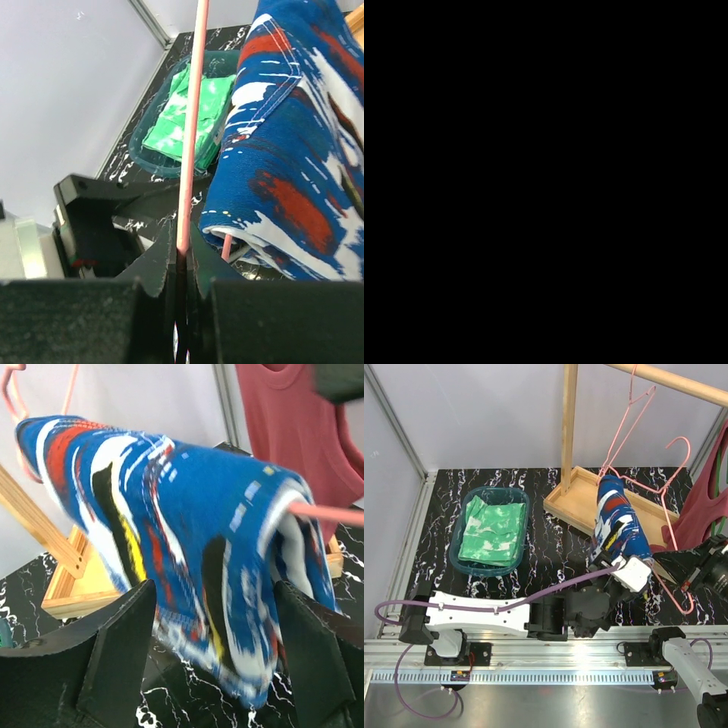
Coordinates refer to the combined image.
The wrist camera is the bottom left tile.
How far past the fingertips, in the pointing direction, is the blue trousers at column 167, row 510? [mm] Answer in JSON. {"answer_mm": 17}
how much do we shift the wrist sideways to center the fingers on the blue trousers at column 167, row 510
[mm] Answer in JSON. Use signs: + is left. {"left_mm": 22}
